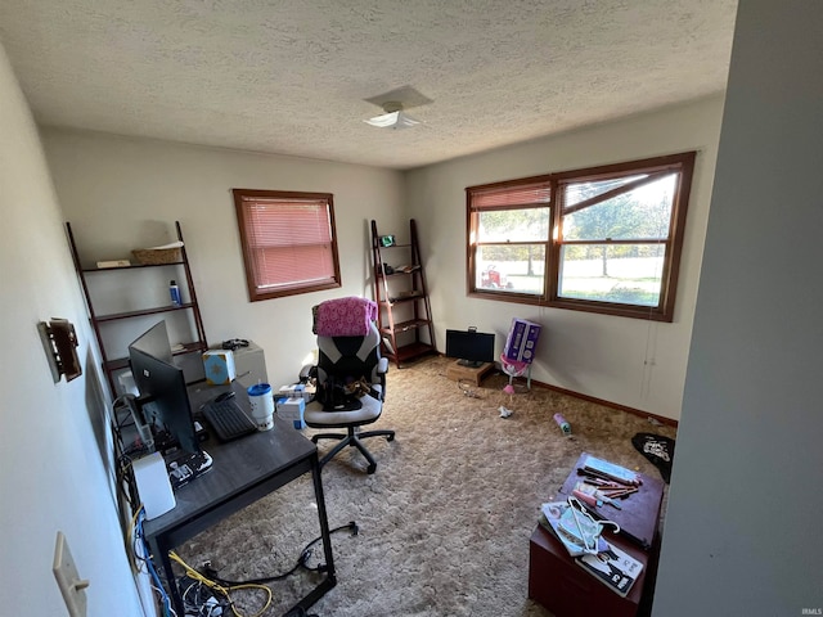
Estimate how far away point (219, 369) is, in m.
2.160
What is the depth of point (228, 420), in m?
1.638
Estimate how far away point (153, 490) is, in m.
1.088
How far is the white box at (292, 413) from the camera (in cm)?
275.0
